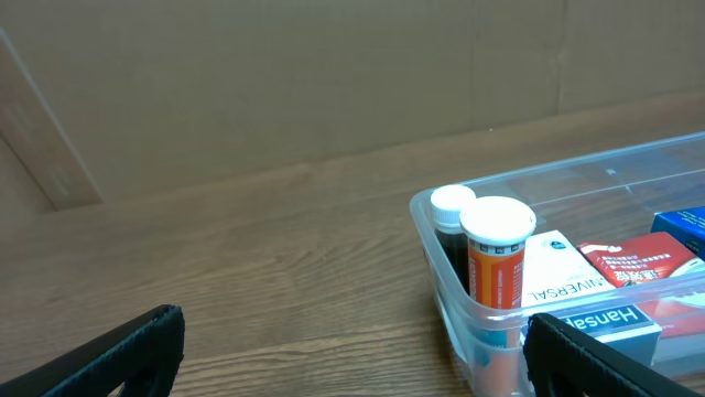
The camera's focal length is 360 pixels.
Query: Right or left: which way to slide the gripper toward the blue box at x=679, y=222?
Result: Right.
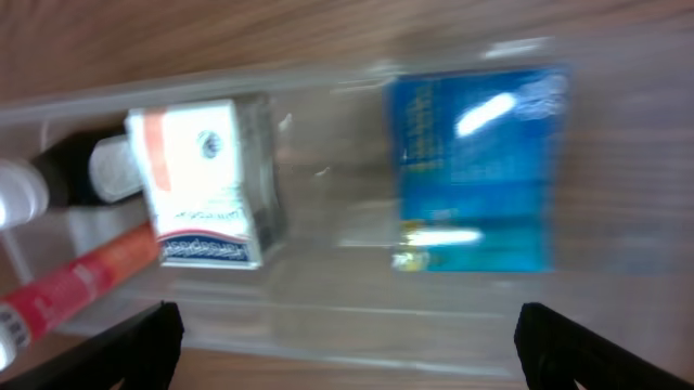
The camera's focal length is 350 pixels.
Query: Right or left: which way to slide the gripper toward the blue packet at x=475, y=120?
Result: Right.
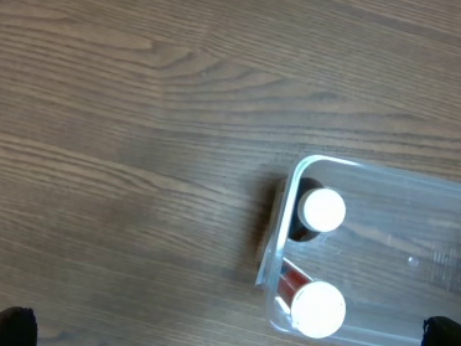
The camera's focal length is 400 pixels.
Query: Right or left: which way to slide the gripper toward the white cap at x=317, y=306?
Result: Right.
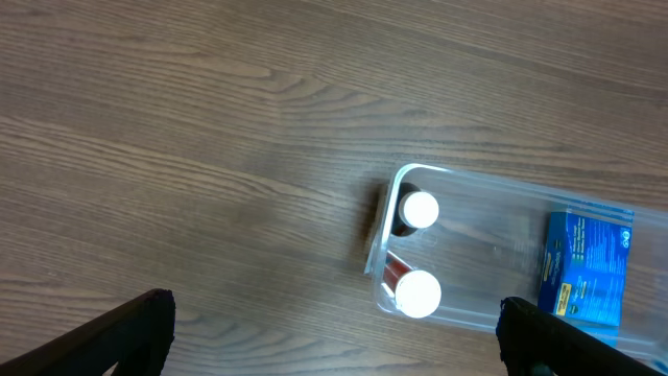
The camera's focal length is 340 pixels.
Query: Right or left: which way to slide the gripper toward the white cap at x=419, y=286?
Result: Right.
